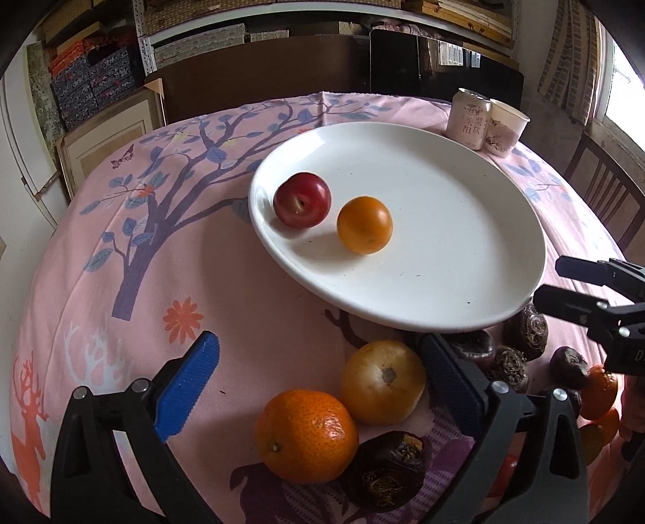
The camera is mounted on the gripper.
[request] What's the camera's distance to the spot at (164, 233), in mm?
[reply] About 198 millimetres from the camera.
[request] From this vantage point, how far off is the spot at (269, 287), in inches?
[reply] About 6.4 inches.
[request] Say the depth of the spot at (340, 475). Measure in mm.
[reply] Around 78 millimetres.
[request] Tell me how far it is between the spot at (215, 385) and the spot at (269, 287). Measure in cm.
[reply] Somewhere around 7.3 centimetres.
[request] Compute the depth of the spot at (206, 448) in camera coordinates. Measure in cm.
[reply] 10.0 centimetres or so.
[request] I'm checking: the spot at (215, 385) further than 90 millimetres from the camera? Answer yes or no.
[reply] Yes.
